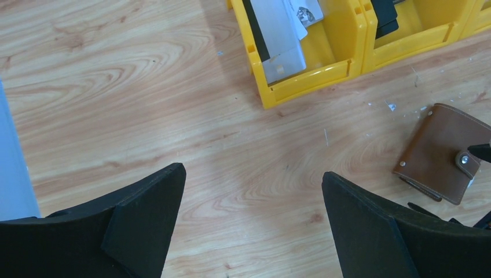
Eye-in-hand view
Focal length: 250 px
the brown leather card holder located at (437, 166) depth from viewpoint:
0.300 metres.
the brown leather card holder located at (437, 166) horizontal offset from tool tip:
0.226 metres to the right.
